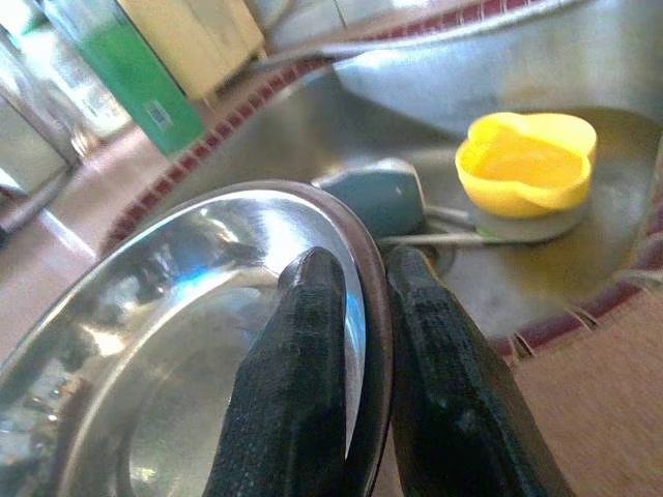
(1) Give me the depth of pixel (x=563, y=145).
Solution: Pixel (x=563, y=145) has a depth from the camera of 0.344 m.
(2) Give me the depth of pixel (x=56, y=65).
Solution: Pixel (x=56, y=65) has a depth from the camera of 0.677 m.
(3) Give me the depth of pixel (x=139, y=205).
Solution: Pixel (x=139, y=205) has a depth from the camera of 0.418 m.
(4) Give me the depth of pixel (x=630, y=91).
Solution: Pixel (x=630, y=91) has a depth from the camera of 0.321 m.
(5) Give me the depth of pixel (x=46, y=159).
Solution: Pixel (x=46, y=159) has a depth from the camera of 0.738 m.
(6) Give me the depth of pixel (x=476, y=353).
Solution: Pixel (x=476, y=353) has a depth from the camera of 0.065 m.
